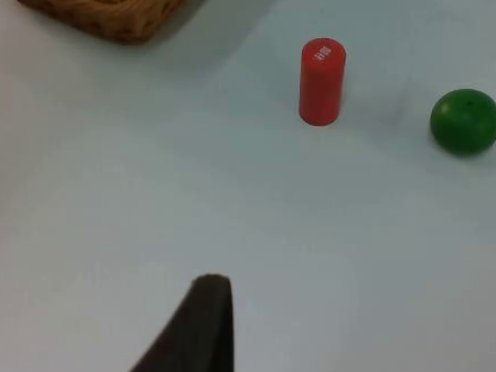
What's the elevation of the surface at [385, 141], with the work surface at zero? about 0.0 centimeters
